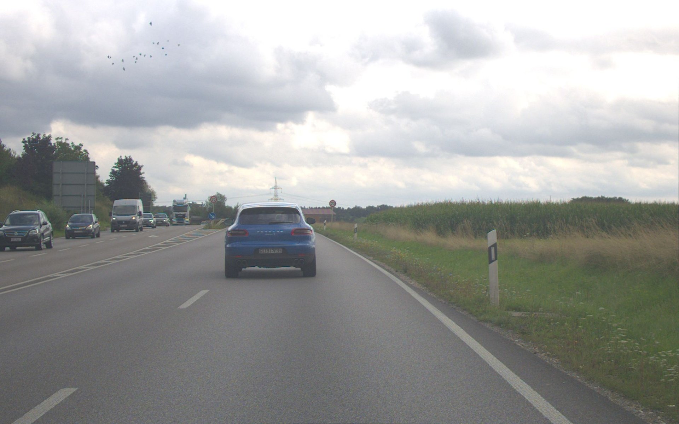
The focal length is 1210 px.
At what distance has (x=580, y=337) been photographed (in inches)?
531

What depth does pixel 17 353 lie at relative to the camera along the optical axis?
12152mm

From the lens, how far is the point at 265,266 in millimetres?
24580

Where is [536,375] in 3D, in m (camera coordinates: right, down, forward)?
(1.67, 1.40, 10.16)

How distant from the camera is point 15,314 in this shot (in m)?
17.2

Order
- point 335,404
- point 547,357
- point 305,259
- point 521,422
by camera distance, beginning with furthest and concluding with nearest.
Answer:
point 305,259 → point 547,357 → point 335,404 → point 521,422

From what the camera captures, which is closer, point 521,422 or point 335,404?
point 521,422

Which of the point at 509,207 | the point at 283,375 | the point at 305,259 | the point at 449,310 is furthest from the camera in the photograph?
the point at 509,207

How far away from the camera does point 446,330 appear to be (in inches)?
544

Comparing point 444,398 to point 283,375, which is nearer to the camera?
point 444,398

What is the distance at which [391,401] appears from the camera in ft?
29.4

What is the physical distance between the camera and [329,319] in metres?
15.3

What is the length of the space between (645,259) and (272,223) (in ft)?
24.1

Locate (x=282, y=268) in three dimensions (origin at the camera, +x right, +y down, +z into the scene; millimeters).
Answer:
(-1115, 1218, 24664)

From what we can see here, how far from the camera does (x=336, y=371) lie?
34.6 feet

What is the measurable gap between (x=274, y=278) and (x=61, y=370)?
13.9 metres

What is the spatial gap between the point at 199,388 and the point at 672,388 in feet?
12.4

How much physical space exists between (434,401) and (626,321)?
6.33 metres

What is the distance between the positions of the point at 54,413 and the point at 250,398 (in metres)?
1.49

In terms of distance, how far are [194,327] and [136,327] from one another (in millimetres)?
798

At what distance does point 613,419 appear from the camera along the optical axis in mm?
8150

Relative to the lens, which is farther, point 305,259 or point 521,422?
point 305,259

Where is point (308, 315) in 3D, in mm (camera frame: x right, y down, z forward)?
(-385, 1411, 15985)
